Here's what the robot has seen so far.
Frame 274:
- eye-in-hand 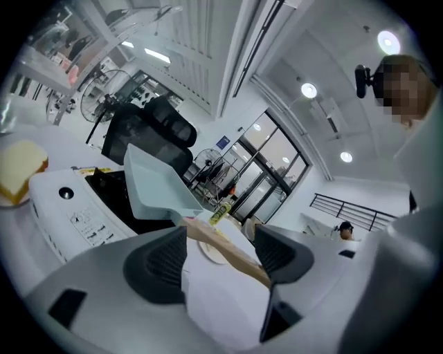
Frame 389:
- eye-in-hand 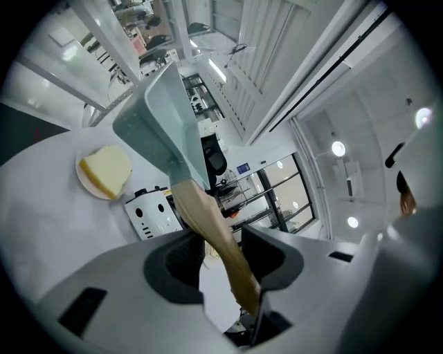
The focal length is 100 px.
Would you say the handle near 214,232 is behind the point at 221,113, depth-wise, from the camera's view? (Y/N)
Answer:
N
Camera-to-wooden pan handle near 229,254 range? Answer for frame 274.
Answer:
0.11 m
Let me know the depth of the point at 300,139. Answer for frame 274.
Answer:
3.88 m
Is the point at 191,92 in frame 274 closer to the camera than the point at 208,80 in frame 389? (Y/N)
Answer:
Y
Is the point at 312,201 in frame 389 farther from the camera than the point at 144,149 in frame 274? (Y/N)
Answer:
Y
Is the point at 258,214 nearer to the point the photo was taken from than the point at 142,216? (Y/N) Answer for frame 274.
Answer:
N
